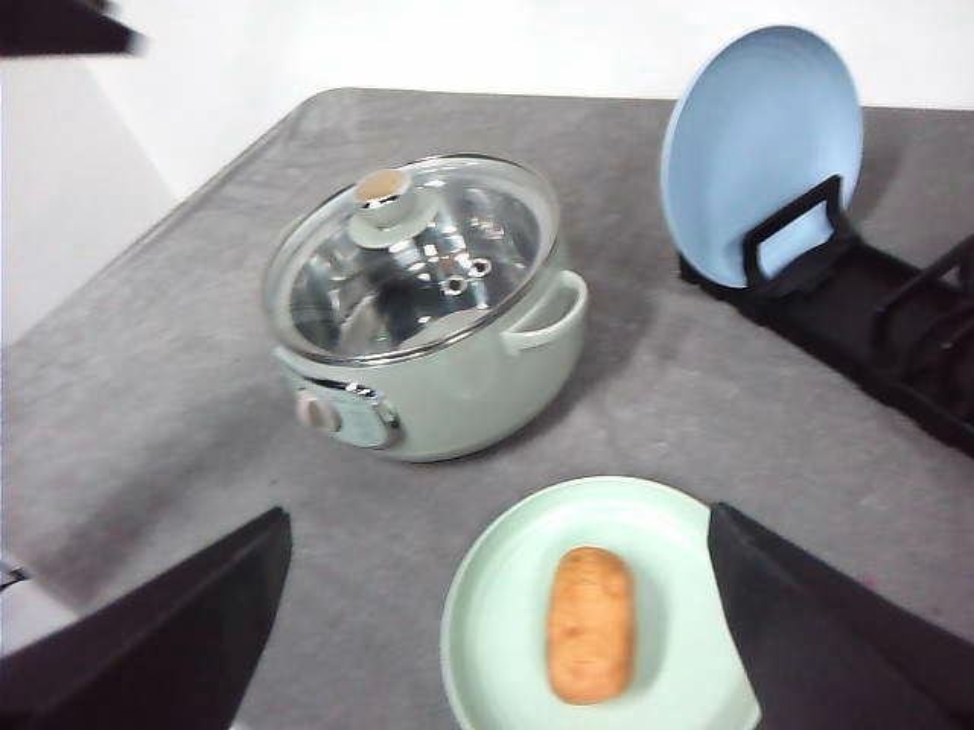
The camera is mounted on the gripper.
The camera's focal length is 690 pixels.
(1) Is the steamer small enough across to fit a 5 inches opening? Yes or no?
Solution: No
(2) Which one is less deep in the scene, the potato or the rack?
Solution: The potato
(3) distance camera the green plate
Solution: Around 18.2 inches
